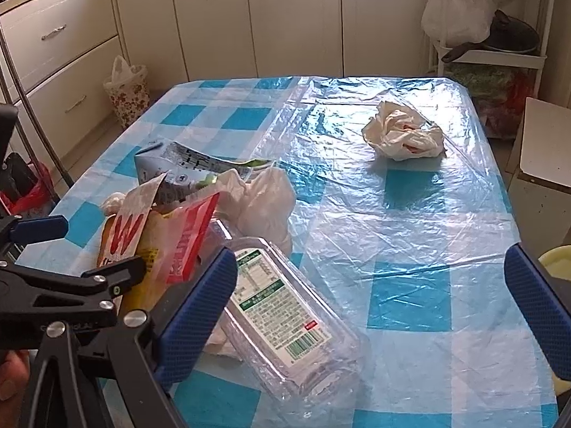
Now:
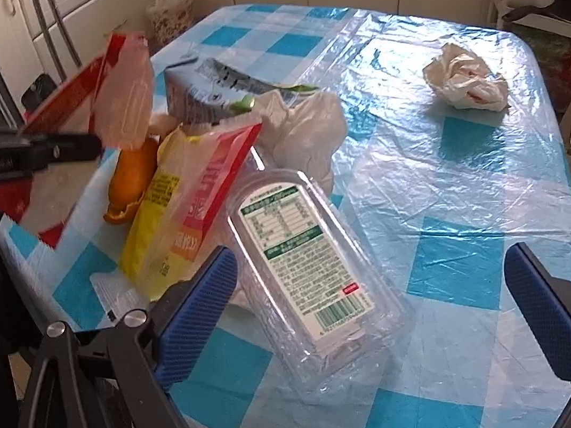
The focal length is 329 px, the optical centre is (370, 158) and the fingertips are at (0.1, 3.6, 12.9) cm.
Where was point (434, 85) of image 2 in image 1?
[373, 142]
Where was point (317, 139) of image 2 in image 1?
[271, 209]
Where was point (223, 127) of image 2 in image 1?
[189, 201]
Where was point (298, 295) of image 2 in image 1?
[271, 335]
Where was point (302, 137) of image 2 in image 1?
[259, 208]
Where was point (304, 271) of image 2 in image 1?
[273, 316]
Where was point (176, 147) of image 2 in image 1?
[152, 225]
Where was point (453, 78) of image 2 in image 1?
[389, 135]
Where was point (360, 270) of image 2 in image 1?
[320, 312]
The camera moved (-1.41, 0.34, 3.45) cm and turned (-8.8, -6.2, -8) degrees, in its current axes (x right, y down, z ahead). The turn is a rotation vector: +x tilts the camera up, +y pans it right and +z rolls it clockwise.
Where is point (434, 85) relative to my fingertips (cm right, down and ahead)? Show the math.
Same point in image 1: (373, 142)
Lens distortion: too large to triangulate
Depth ≈ 29.2 cm
Right of the camera ≈ 5.9 cm
Down from the camera ≈ -6.7 cm
From the fingertips = (right, down, depth) − fingertips = (5.9, -6.7, 29.2) − (0.1, 3.6, 12.9) = (5.8, -10.3, 16.3) cm
Between the fingers? no
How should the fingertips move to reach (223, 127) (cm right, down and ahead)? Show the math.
Same point in image 1: (189, 201)
Lens distortion: too large to triangulate
Depth ≈ 17.1 cm
Right of the camera ≈ -8.3 cm
Down from the camera ≈ -1.7 cm
From the fingertips = (right, down, depth) − fingertips = (-8.3, -1.7, 17.1) − (0.1, 3.6, 12.9) = (-8.4, -5.3, 4.2) cm
Between the fingers? no
